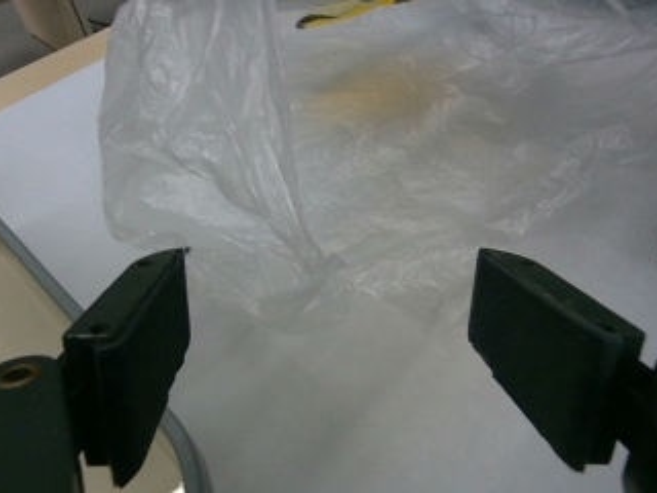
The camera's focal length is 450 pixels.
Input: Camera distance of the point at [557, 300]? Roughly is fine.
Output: 3 inches
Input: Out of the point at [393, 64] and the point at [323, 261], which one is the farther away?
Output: the point at [393, 64]
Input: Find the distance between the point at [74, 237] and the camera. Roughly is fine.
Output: 11 inches
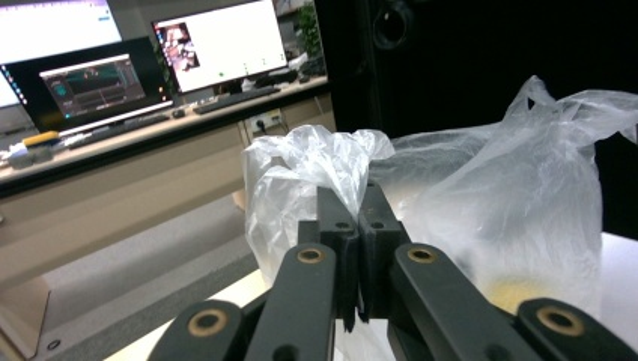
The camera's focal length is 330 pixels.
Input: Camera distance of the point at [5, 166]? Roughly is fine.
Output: 47 inches
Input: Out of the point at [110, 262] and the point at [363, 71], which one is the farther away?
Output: the point at [110, 262]
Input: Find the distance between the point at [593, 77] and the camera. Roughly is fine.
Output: 34 inches
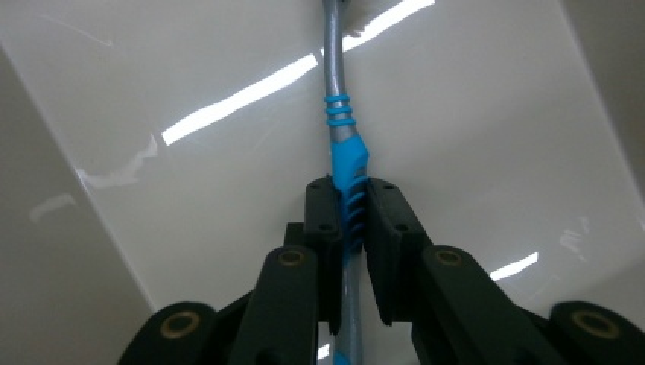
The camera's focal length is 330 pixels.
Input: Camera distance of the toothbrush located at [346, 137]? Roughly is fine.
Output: 3 inches
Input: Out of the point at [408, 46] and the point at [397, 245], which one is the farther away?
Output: the point at [408, 46]
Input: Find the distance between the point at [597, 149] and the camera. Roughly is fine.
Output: 4 inches
